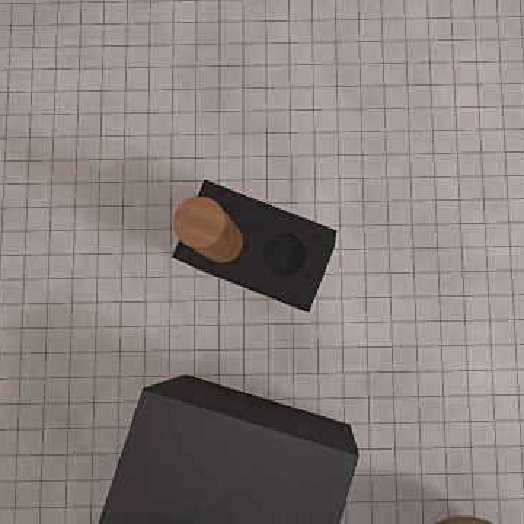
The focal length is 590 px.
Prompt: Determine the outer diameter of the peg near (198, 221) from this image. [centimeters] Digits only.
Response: 2

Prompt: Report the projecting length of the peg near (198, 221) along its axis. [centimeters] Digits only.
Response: 5

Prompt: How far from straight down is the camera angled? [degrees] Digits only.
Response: 9

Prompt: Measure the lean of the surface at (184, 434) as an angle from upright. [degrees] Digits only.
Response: 90

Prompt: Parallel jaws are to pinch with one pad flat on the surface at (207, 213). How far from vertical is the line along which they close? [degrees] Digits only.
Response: 0

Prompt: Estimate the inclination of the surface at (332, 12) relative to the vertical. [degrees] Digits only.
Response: 90

